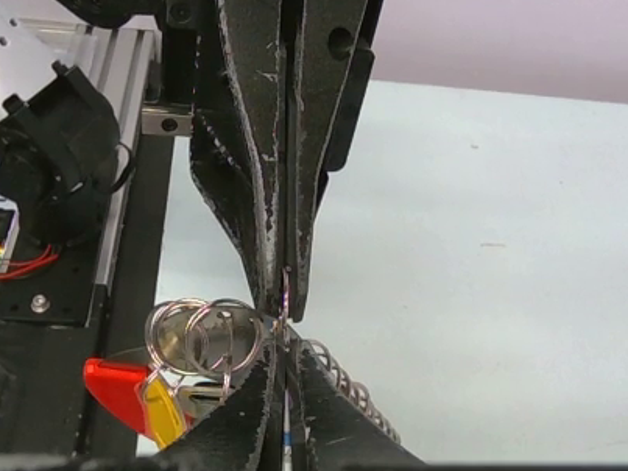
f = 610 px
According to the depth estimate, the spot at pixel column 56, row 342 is 45.9 centimeters from the camera.
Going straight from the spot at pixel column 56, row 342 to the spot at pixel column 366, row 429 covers 42.8 centimeters.
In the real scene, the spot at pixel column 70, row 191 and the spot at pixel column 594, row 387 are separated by 45.1 centimeters, point to point.
